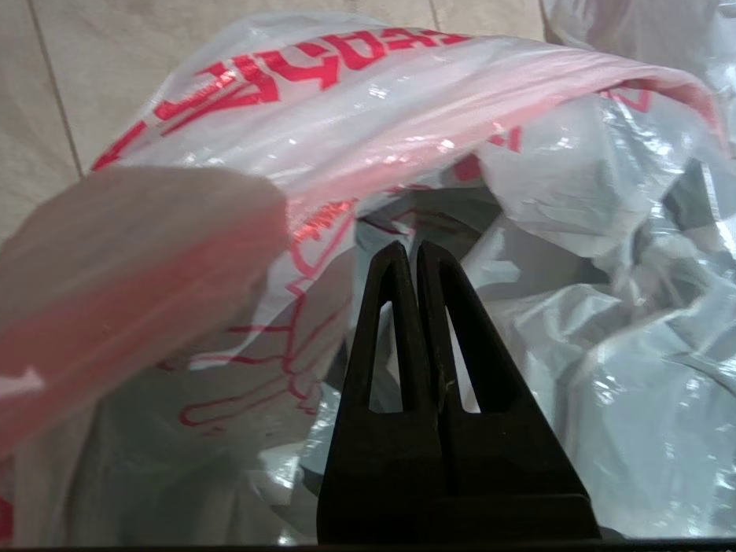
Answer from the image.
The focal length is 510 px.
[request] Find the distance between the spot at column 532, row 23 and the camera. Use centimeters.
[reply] 46.4 centimeters
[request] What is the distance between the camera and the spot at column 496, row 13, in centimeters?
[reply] 45.4 centimeters
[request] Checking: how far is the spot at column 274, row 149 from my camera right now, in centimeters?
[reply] 11.4 centimeters
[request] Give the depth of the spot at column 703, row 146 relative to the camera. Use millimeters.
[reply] 151 millimeters
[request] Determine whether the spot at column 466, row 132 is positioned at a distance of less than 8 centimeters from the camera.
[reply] no
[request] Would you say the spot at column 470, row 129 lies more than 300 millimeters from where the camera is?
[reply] no
